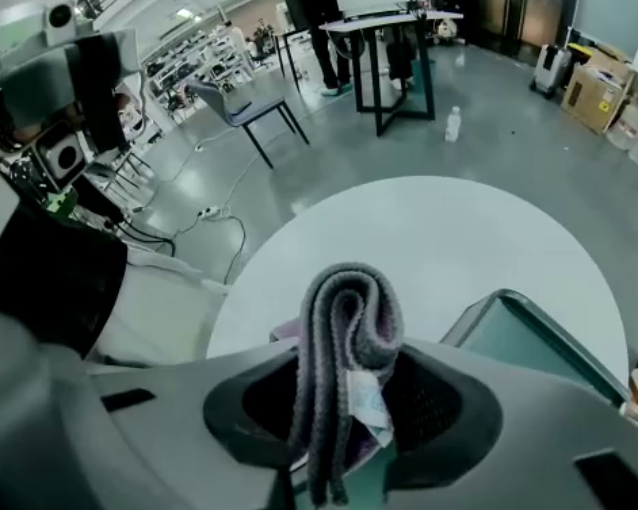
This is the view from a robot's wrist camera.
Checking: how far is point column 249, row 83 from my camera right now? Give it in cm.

It's about 314.4 centimetres away.

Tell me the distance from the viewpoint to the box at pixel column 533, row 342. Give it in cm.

It's 8.2 centimetres away.

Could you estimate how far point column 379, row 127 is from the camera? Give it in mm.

Around 1193 millimetres.

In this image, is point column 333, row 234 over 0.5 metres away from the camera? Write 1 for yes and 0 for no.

0

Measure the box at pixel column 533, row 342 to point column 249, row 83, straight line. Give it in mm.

Somewhere around 4775 millimetres.

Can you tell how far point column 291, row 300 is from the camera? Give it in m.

0.240 metres or so.

